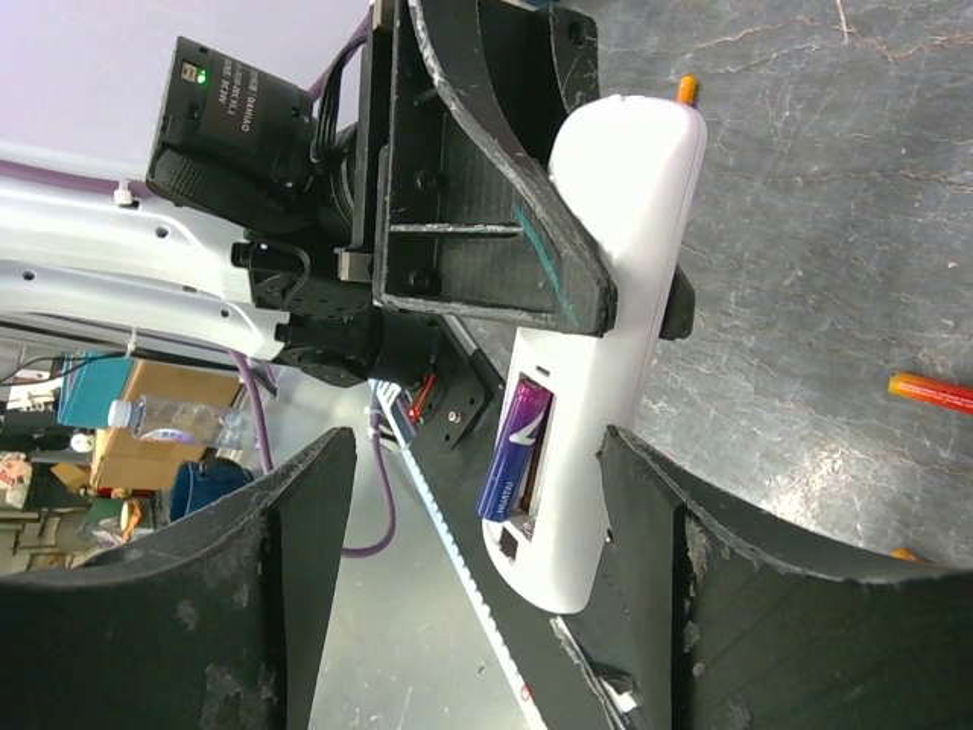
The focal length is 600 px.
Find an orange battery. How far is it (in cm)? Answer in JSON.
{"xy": [953, 396], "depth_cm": 24.1}
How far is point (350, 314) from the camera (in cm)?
34.5
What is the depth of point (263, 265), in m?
0.30
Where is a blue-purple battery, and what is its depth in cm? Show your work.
Location: (532, 399)
Edge pixels: (490, 519), (536, 385)
Size in pixels = sqrt((536 - 490)^2 + (519 - 385)^2) = 142 px
Actual size: about 4.2 cm
Depth = focal length * actual size / size in pixels = 600 * 4.2 / 142 = 17.7 cm
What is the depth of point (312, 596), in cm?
11.1
